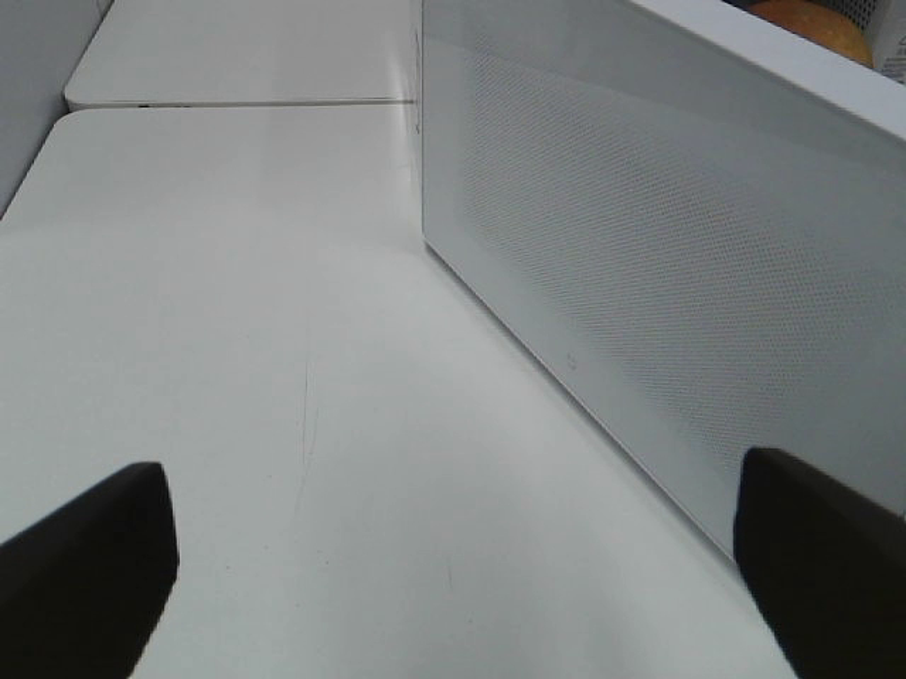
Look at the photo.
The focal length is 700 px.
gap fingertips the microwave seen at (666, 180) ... 23.3 centimetres.
